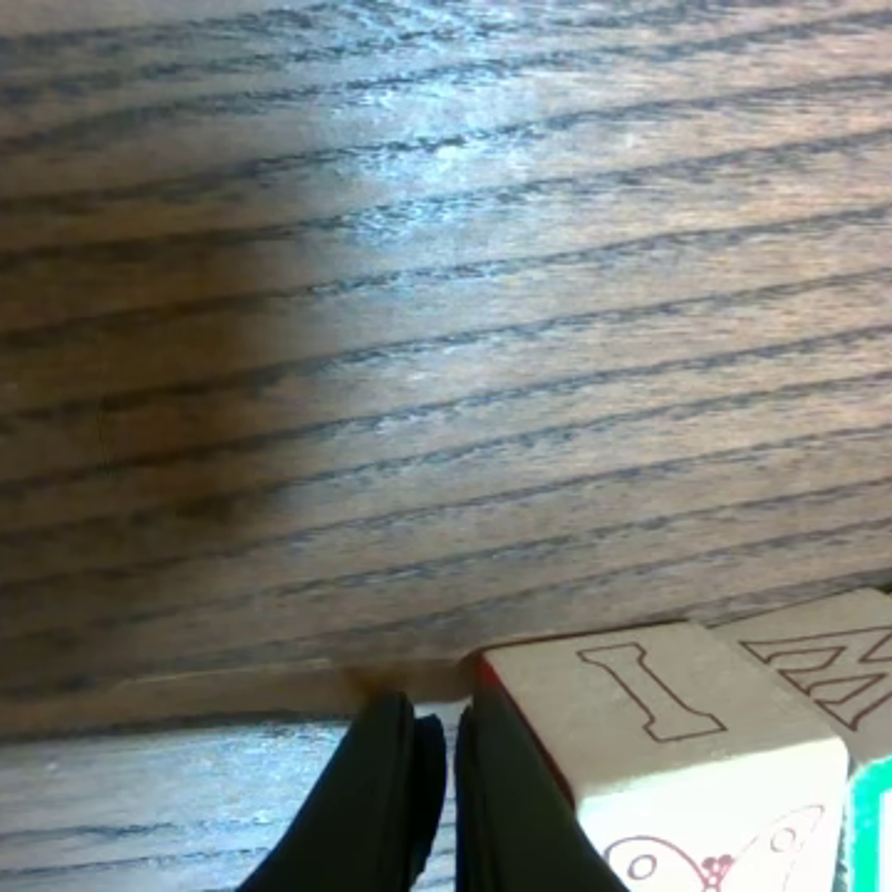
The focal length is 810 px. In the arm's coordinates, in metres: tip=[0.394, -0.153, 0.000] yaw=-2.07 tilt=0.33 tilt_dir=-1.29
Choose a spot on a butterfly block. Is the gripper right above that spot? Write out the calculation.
Butterfly block: at (702, 766)
Where the gripper would land: (408, 732)
Error right in the image ≈ 0.024 m
Error up in the image ≈ 0.006 m (measured parallel to the ground, though from here the point appears below the landing spot)
Image right, in the arm's axes = (cos(yaw), sin(yaw)) = (cos(-2.07), sin(-2.07)) = (-0.479, -0.878)
Image up, in the arm's axes = (-sin(yaw), cos(yaw)) = (0.878, -0.479)
Move = error right * image right + error up * image up = 0.024 * (-0.479, -0.878) + 0.006 * (0.878, -0.479) = (-0.006, -0.024) m
Target = tip + move = (0.394, -0.153) + (-0.006, -0.024) = (0.388, -0.177) m
Distance to move = sqrt((-0.006)^2 + (-0.024)^2) = 0.025 m
Lined up (within 0.02 m)? 0.025 >= 0.02, so no
